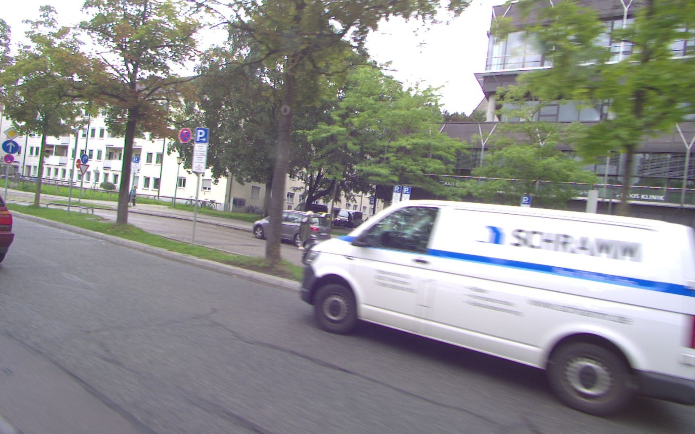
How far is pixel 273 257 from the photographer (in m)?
9.61

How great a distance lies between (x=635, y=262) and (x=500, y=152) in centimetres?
1771

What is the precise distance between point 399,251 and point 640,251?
2.47m

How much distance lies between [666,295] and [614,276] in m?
0.42

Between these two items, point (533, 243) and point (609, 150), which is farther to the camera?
point (609, 150)

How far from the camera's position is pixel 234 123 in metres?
26.0

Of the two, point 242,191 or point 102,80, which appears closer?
point 102,80

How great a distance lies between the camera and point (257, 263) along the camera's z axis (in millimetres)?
9510

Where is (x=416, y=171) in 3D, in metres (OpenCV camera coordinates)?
(3.88, -2.47, 22.69)

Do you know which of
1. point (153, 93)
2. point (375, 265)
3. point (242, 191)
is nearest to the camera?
point (375, 265)

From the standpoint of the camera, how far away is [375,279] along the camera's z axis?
5137 millimetres

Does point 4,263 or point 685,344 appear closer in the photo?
point 685,344

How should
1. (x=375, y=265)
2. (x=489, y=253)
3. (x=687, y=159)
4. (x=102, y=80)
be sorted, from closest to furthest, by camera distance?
(x=489, y=253)
(x=375, y=265)
(x=102, y=80)
(x=687, y=159)

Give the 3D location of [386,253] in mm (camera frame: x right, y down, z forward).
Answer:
(498, 455, 5114)

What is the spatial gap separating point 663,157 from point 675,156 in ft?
2.10

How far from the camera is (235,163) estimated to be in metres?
25.9

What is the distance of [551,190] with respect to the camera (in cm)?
2143

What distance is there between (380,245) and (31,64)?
49.5 ft

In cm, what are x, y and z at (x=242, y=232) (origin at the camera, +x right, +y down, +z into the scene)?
(-574, 84, 2169)

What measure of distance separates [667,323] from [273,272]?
23.2 ft

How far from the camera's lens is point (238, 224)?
25656mm

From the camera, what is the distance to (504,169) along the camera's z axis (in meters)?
20.9

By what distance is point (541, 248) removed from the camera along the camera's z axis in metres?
4.31
